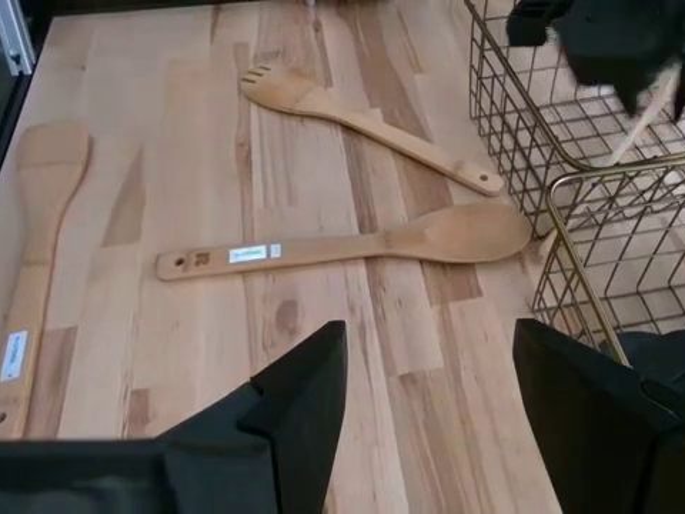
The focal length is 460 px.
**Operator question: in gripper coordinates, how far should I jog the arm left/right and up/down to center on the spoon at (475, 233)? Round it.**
right by 6 centimeters; down by 6 centimeters

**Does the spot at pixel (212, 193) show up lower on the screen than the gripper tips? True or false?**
false

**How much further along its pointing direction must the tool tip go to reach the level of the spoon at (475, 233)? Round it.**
28 centimeters

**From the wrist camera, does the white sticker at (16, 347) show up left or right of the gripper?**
left

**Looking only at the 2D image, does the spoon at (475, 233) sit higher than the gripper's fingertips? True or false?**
true

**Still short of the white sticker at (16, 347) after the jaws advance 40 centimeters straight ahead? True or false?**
false

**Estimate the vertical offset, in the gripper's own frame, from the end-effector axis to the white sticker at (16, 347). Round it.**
down by 12 centimeters

